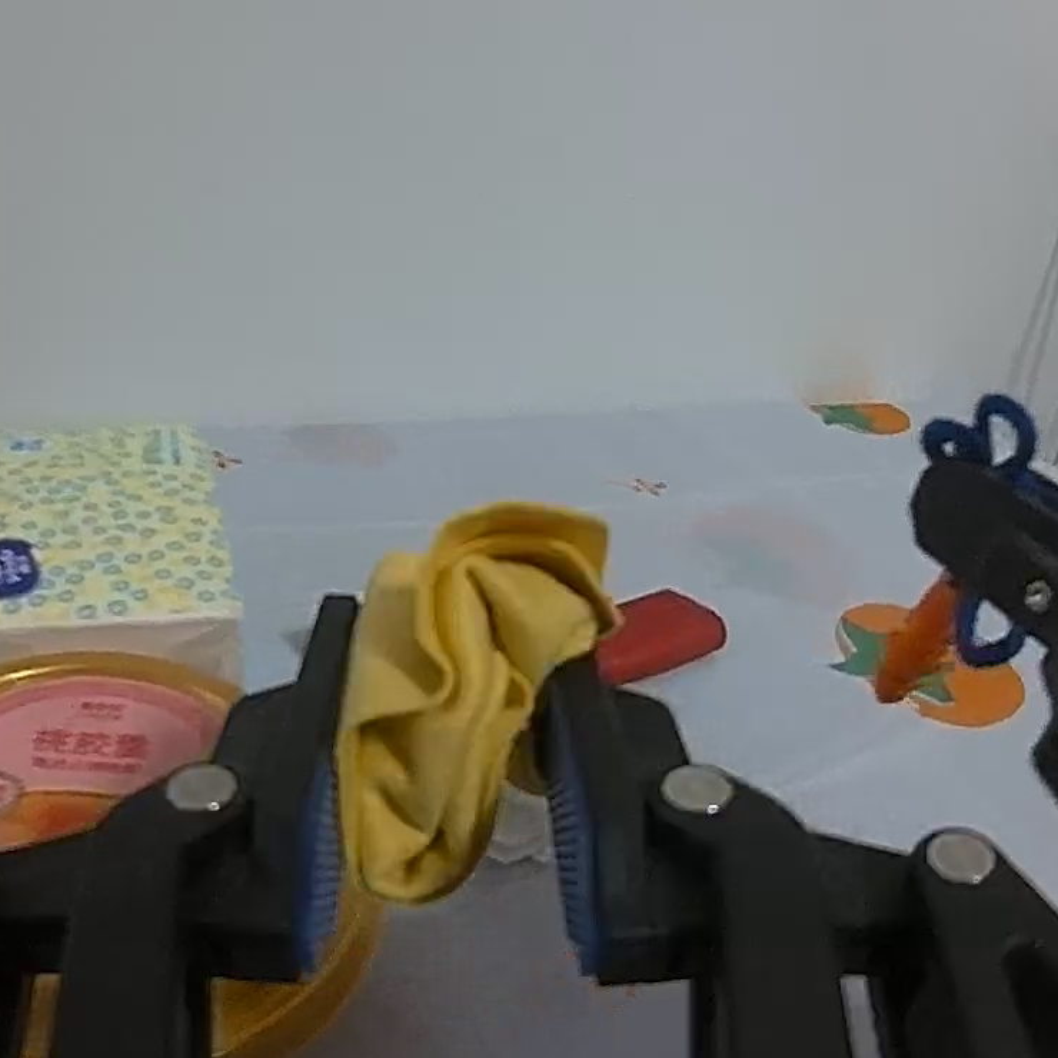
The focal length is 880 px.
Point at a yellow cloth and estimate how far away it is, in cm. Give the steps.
Location: (462, 629)
Edges: (354, 630), (522, 728)
Size in the image = √((522 − 354)² + (728 − 630)²) = 194 px
True size ≈ 2.3 cm
Depth = focal length × true size / size in the image = 880 × 2.3 / 194 = 10.4 cm
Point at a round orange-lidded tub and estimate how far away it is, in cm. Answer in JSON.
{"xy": [26, 752], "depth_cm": 15.5}
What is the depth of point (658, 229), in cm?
50.5
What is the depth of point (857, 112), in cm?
52.3
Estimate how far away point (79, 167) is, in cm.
38.3
